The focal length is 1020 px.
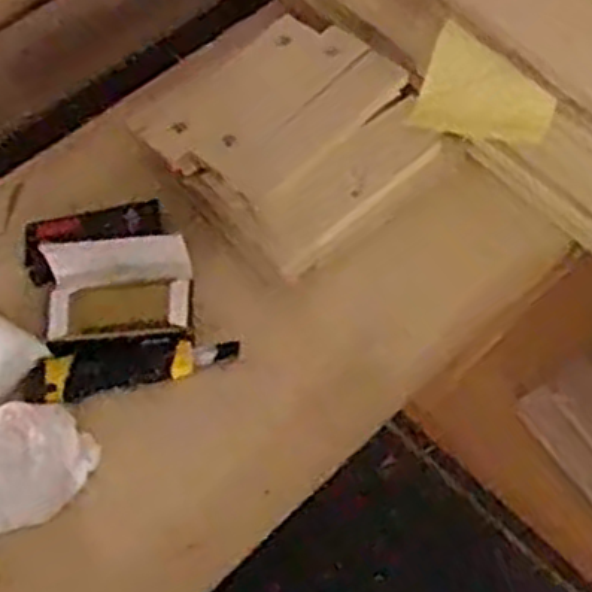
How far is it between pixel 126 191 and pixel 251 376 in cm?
21.2

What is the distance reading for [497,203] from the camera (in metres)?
0.874

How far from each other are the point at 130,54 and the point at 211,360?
1.372ft

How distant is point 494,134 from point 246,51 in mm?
254

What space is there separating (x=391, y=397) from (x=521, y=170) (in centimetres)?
22.3

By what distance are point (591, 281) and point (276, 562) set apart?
33.7 cm

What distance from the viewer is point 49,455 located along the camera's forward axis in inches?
31.62

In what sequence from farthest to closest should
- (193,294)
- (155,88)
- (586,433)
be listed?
(155,88) > (193,294) > (586,433)

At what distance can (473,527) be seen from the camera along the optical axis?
2.482 feet

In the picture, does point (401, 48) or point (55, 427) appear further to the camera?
point (401, 48)

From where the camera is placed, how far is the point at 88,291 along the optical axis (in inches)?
35.04

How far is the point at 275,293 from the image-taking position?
0.892 meters

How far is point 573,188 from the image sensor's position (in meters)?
0.840

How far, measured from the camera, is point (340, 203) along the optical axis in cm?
90.5

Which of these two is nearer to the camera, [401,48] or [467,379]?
[467,379]

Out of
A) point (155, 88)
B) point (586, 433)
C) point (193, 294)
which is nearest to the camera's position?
point (586, 433)

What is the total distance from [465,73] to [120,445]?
42.9 centimetres

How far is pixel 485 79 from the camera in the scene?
87.2 centimetres

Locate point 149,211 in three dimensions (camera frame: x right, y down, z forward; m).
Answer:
(-0.132, -0.078, 0.927)

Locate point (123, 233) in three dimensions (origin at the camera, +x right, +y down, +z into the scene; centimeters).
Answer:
(-15.0, -5.5, 89.1)

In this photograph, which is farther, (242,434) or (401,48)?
(401,48)

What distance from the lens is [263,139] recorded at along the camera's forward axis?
91.4 cm

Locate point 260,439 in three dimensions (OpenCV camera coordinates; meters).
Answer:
(-0.028, 0.113, 0.836)
